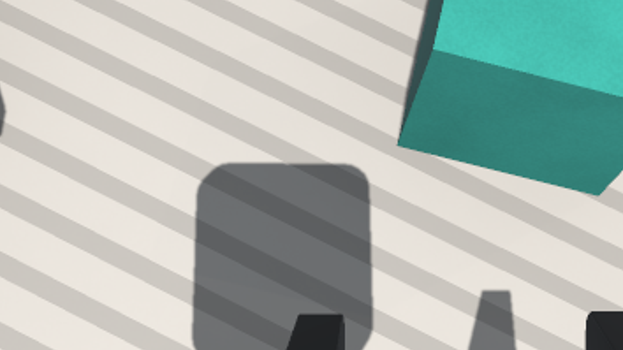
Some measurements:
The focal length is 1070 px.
From this vantage point, how far off is the cube @ [553, 27]?
1: 20.8 centimeters
2: 44.3 centimeters
1

For my depth test, please say which of the point at [479, 157] and the point at [537, 11] is the farther object.
1: the point at [537, 11]
2: the point at [479, 157]
2

If you stretched a string from the point at [481, 88] straight to the cube @ [553, 27], how long would it be in centimeters?
1.9 centimeters

Is the point at [481, 88] or is the point at [257, 87] the farther one from the camera?
1: the point at [257, 87]
2: the point at [481, 88]
1

what depth is the point at [581, 155] at
1: 4.9 centimeters
2: 13.8 centimeters
3: 23.2 centimeters
4: 8.2 centimeters
3

camera to the point at [537, 0] distance pls
1: 14.1 centimeters
2: 21.0 centimeters
3: 31.3 centimeters
4: 46.6 centimeters
2

camera to the point at [528, 20] distance pls
1: 20.9 centimeters
2: 10.6 centimeters
1

How far would I have to move to get from the point at [528, 20] to the point at [537, 0] in a straight line in centimeters?
0.5 centimeters

